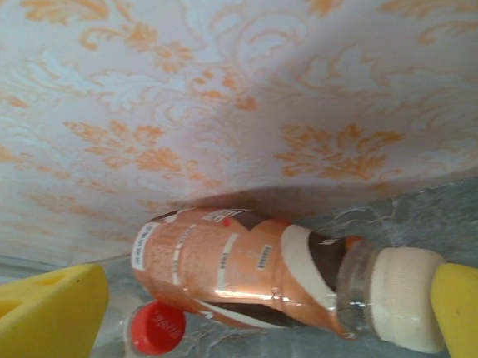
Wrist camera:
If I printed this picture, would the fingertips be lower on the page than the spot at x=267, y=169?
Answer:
yes
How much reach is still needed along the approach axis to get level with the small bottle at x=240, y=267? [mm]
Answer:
34 mm
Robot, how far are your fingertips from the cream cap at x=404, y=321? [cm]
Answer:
4.3 cm
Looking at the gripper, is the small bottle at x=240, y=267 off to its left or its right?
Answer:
left
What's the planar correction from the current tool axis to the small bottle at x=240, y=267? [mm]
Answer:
12 mm to the left; 30 mm down
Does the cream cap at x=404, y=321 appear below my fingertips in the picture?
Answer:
yes
